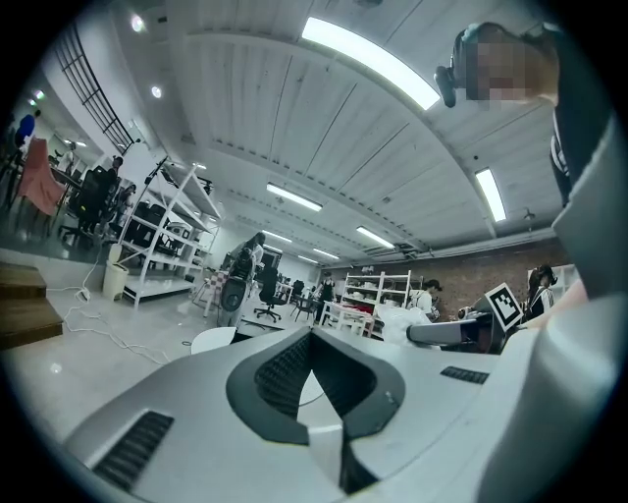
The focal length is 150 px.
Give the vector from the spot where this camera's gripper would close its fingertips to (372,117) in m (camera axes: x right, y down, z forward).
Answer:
(0.696, -1.682, 1.275)

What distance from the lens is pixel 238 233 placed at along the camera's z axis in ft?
19.437

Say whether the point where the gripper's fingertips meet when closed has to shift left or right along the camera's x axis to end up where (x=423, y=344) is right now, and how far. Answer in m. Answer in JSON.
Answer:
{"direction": "right", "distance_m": 0.150}

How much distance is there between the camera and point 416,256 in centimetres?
401.9

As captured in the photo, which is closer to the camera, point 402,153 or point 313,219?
point 402,153

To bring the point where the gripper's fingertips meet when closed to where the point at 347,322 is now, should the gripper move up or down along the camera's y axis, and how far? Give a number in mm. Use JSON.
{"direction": "down", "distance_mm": 1221}

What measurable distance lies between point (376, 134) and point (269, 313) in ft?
13.195

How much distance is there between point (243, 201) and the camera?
4.345 meters

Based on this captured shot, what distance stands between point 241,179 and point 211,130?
1.501 meters

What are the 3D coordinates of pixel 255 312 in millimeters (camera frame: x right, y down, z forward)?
(-1433, 1517, 3296)

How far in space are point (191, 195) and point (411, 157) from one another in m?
3.882

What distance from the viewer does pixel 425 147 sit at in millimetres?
1477

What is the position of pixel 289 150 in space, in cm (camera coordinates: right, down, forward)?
(-43.2, -172.9, 227.5)

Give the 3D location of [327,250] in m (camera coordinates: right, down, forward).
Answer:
(0.485, -0.012, 5.762)

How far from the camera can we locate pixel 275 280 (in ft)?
11.683

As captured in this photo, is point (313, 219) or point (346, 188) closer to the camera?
point (346, 188)

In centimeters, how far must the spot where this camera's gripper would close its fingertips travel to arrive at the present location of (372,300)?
503.9

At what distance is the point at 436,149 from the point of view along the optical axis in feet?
4.657

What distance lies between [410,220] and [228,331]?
12.491 ft

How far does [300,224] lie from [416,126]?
406.5cm

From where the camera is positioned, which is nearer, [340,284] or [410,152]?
[410,152]

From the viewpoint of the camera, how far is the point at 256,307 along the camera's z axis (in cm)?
374.4

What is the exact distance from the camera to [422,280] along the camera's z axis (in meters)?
3.796

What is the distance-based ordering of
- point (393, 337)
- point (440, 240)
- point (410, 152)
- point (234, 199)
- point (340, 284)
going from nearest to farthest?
1. point (393, 337)
2. point (410, 152)
3. point (440, 240)
4. point (234, 199)
5. point (340, 284)

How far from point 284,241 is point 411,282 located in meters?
4.772

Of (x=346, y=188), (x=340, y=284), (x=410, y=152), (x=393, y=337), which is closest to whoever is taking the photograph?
(x=393, y=337)

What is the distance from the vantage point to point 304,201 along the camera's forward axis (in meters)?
3.022
